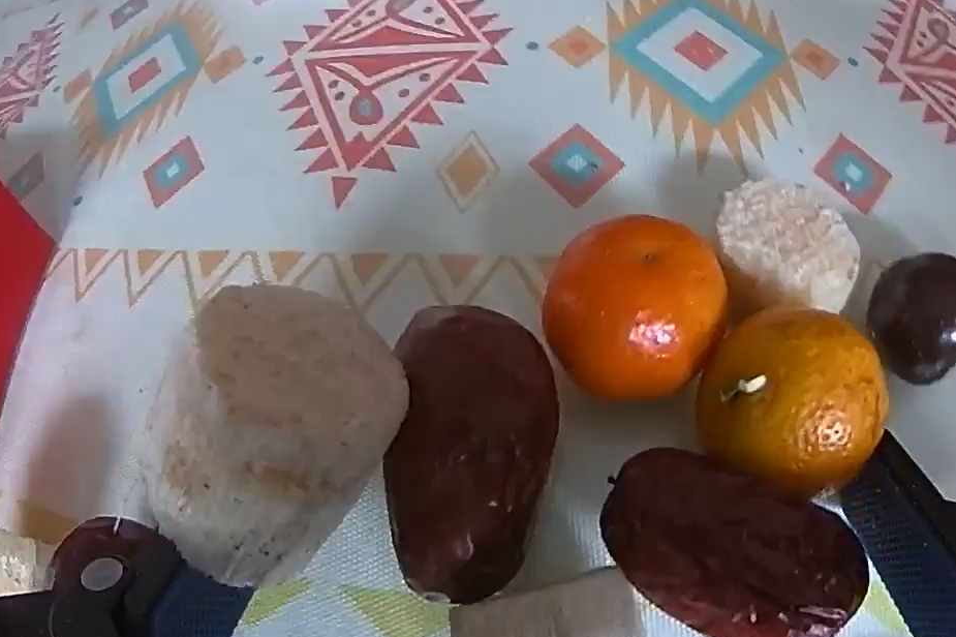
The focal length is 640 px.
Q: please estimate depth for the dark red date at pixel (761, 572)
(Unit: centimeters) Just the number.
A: 7.9
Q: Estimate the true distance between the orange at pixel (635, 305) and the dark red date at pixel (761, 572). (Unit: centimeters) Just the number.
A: 4.7
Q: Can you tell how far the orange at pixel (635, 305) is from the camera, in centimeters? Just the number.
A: 10.3
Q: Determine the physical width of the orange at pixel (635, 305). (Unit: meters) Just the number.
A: 0.032
